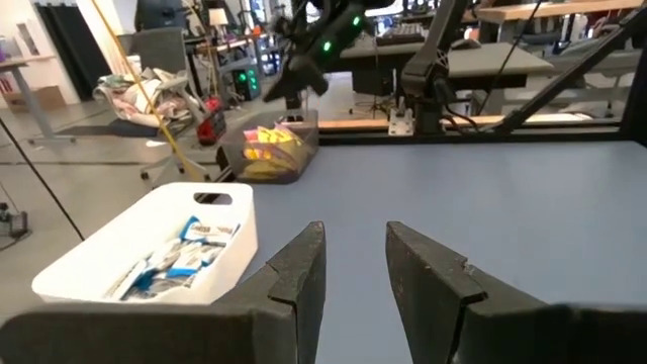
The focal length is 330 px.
How far is point 538,101 from where the picture was taken? Reply in plain English.
=> That's 608 millimeters.
I need to know which is nearer the camera, point 146,87 or point 628,173. Reply in plain English.
=> Point 628,173, by the look of it.
Looking at this photo, what's the depth of point 449,154? Reply in plain English.
=> 615 millimeters or so.
Can you see whether point 58,62 or point 505,147 is farther from the camera? Reply in plain English.
=> Point 58,62, I'd say.
Estimate the true distance between point 449,154 and point 58,62. Reply in plain English.
=> My estimate is 5920 millimeters.
